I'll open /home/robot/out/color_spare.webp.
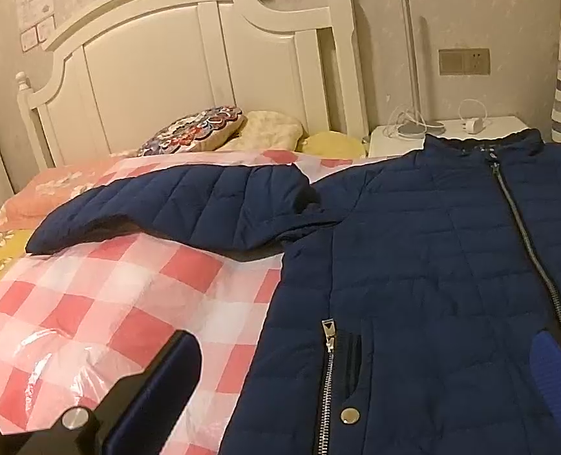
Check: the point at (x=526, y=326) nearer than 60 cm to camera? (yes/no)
Yes
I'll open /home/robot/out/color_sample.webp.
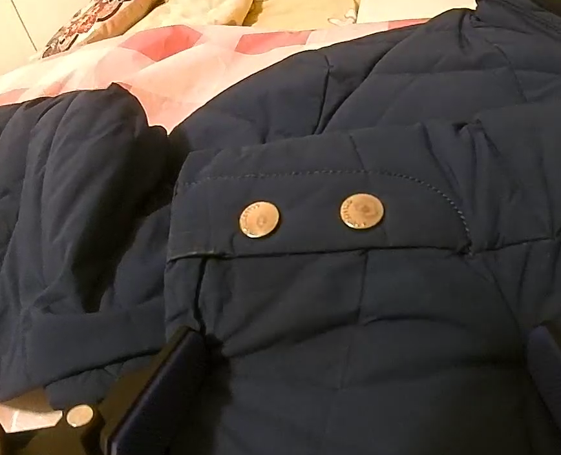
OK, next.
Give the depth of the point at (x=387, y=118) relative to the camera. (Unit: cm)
16.1
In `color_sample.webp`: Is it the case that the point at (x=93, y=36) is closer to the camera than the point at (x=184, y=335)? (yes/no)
No
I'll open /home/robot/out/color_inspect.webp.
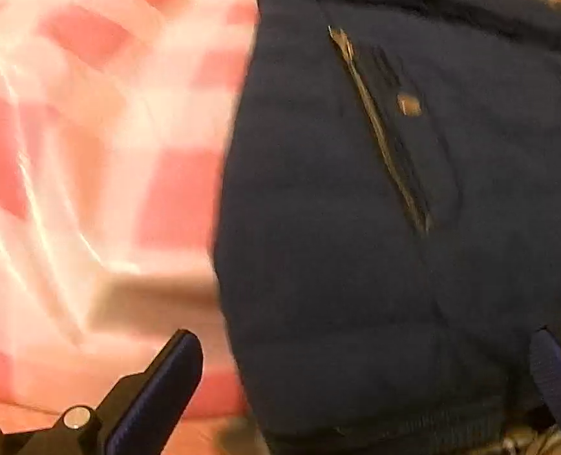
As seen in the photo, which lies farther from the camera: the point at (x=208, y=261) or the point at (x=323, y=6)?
point at (x=323, y=6)
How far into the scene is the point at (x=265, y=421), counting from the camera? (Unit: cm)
9.2
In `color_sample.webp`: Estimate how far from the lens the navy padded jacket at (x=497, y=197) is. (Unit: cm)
10.4
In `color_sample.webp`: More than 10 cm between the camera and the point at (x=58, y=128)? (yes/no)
Yes
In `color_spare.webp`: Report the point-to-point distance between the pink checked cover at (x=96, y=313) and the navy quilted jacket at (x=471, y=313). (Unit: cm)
34.8
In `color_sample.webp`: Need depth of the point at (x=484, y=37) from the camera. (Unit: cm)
17.2
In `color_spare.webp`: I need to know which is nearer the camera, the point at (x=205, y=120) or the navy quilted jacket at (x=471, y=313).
navy quilted jacket at (x=471, y=313)
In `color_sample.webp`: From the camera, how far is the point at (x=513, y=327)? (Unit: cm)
9.2
